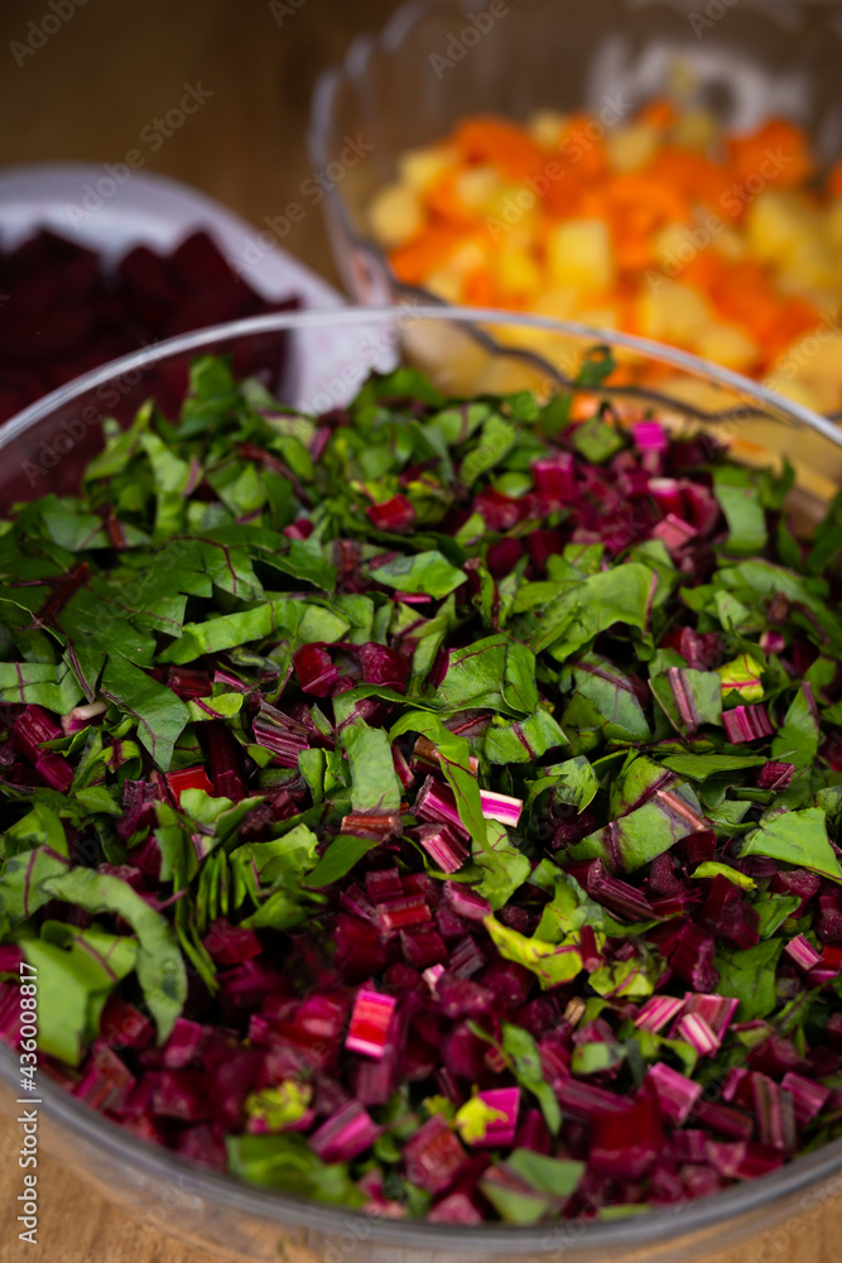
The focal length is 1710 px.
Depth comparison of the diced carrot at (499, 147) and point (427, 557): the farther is the diced carrot at (499, 147).
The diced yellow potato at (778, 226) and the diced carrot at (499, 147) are seventy-five millimetres apart.
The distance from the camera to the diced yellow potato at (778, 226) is four hundred thirty-five millimetres.
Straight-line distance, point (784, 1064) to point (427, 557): one hundred seven millimetres.
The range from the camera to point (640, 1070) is two hundred seventy-three millimetres.
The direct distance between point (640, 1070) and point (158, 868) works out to eighty-four millimetres.
